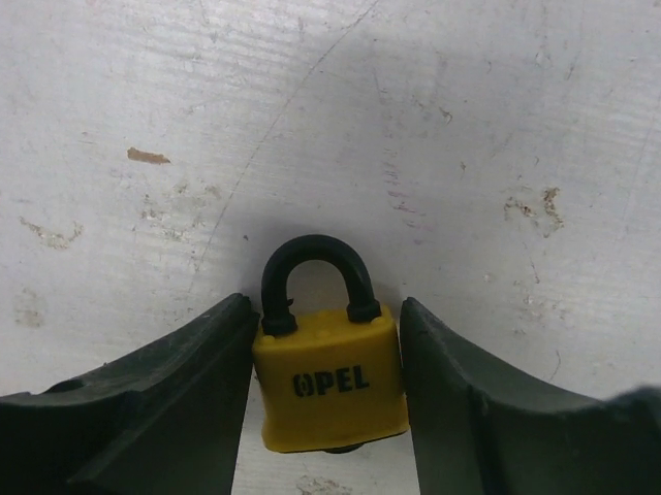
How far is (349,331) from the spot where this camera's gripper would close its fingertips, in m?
0.021

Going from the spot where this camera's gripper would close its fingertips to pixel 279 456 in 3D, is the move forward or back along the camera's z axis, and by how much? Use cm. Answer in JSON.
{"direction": "forward", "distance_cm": 2.2}

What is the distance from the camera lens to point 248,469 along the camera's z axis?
6.84 inches

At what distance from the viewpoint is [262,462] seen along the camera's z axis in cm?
17.3

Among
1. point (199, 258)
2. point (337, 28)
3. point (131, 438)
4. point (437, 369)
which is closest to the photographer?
point (131, 438)

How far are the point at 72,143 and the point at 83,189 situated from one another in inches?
0.54

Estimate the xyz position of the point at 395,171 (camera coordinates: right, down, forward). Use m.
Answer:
(0.020, -0.023, 0.138)

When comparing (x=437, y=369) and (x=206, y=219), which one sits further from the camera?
(x=206, y=219)

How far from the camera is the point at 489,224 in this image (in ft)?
0.470

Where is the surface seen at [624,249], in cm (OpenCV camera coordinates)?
(9.8, 0.1, 14.6)

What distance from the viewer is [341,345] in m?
0.128

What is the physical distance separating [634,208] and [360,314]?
9.5 cm

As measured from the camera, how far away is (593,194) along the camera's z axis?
0.460ft

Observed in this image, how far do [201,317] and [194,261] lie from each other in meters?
0.033

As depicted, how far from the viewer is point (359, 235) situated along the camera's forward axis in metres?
0.144

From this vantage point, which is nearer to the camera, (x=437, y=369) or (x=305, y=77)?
(x=437, y=369)

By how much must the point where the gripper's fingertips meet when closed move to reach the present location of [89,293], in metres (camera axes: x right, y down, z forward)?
(-0.079, -0.003, 0.001)

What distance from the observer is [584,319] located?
154mm

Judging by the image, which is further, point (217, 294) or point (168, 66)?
point (217, 294)

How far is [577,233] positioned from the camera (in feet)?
0.473

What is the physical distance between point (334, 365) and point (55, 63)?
0.118 m

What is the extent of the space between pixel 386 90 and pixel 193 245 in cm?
7.7

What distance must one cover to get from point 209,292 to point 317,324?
0.131ft

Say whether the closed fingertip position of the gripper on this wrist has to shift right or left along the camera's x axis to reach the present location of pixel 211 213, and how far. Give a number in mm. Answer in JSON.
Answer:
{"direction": "left", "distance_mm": 36}

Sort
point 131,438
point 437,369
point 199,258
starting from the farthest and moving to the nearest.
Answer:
point 199,258, point 437,369, point 131,438

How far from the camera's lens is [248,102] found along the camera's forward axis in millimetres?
132

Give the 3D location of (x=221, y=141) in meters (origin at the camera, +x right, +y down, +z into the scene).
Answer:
(-0.033, -0.032, 0.135)
